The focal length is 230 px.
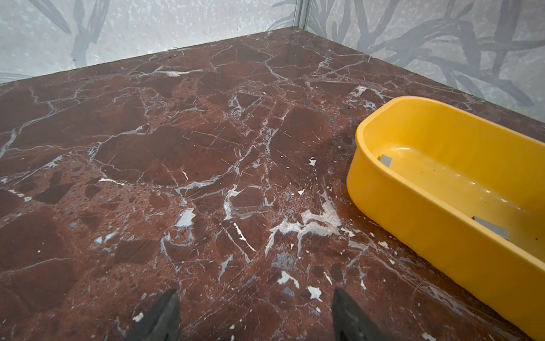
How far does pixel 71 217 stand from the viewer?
19.3 cm

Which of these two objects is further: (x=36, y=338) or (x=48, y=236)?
(x=48, y=236)

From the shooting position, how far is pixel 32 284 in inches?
6.07

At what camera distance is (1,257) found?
0.163 m

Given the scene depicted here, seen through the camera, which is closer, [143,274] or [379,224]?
[143,274]

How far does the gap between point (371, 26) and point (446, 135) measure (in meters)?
0.461

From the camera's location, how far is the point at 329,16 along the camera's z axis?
68.6cm

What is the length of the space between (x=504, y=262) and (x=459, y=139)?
0.162 m

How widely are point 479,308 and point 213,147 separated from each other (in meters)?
0.280

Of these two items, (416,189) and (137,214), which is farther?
(137,214)

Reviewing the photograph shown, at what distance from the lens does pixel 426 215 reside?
0.184 m

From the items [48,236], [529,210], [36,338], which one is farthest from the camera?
[529,210]

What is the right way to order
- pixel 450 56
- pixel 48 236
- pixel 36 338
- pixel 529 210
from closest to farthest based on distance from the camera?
pixel 36 338 < pixel 48 236 < pixel 529 210 < pixel 450 56

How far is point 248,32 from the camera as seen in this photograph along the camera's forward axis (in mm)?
639

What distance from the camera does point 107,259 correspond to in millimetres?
174

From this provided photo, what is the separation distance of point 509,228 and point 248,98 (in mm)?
343

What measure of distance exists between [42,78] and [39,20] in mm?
87

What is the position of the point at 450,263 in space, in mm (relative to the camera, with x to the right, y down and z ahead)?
(137, 67, 192)

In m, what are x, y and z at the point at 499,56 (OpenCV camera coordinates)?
(0.443, -0.210, 0.491)

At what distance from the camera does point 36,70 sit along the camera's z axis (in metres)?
0.364

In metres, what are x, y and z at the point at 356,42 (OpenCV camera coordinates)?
(0.229, -0.333, 0.663)

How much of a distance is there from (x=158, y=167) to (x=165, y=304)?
19.5 cm

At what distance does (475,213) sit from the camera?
0.260 metres
